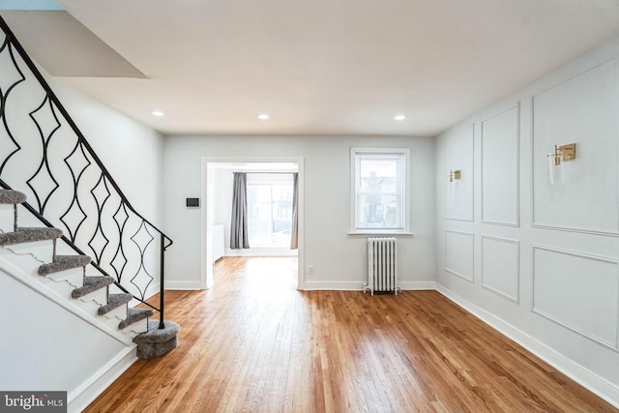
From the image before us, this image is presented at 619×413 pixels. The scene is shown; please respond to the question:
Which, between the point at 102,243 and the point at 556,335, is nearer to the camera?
the point at 556,335

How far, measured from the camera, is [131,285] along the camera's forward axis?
3.77m

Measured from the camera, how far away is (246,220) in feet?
24.7

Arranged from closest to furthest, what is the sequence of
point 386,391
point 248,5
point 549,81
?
1. point 248,5
2. point 386,391
3. point 549,81

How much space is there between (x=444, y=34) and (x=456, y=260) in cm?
309

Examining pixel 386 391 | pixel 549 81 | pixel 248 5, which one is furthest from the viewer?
pixel 549 81

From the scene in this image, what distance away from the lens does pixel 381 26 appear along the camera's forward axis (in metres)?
1.83

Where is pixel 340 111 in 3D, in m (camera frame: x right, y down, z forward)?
(0.37, -1.12, 3.48)

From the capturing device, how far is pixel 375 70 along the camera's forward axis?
242 cm

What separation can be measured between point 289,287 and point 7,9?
4210 mm

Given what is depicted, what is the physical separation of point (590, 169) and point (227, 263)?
6277 millimetres

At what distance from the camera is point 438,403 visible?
1974 mm

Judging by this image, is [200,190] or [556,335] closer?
[556,335]

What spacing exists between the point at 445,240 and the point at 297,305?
7.83ft

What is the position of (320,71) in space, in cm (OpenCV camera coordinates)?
(9, -111, 243)

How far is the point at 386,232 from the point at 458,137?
1724 millimetres

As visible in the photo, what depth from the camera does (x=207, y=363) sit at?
2484 millimetres

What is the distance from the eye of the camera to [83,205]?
9.68 ft

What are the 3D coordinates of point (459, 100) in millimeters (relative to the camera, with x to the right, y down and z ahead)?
(1605, -1136, 3150)

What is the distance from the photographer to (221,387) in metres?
2.16

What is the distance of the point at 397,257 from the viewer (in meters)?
4.57

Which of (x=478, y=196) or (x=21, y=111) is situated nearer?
(x=21, y=111)

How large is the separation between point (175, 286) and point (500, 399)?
4.31m
